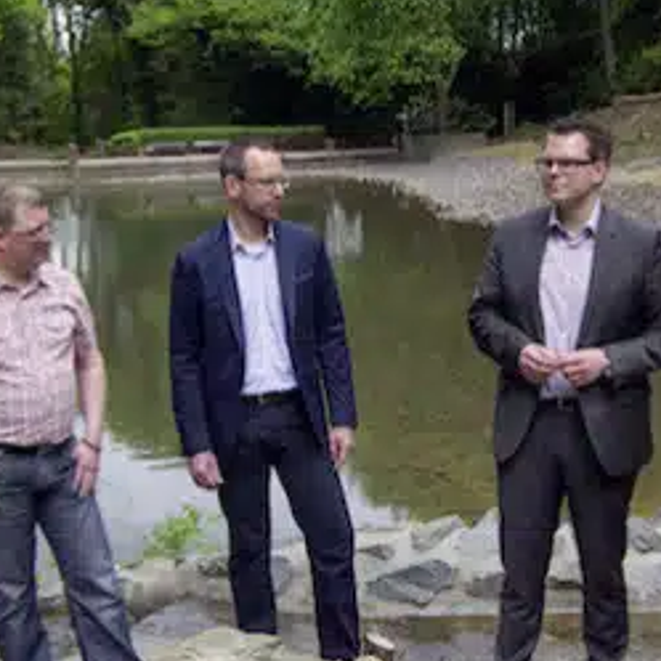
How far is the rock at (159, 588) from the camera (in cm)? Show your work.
Edge pixels: (122, 588), (188, 588)
True span ≈ 28.8 cm
Span in the image = 188 - 122 = 66 px
Focal length ≈ 1300 px
Distance from the camera = focal length * true span / span in the image = 1300 * 28.8 / 66 = 567.3 cm
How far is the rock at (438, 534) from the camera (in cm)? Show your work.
Edge pixels: (411, 546), (460, 517)
True span ≈ 26.6 cm
Span in the image = sqrt((460 - 411)^2 + (546 - 517)^2) = 57 px
Distance from the camera = focal length * true span / span in the image = 1300 * 26.6 / 57 = 606.7 cm
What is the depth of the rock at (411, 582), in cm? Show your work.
Edge pixels: (377, 598), (455, 569)
True span ≈ 36.3 cm
Span in the image = sqrt((455 - 377)^2 + (598 - 569)^2) = 83 px
Distance from the camera = focal length * true span / span in the image = 1300 * 36.3 / 83 = 568.6 cm
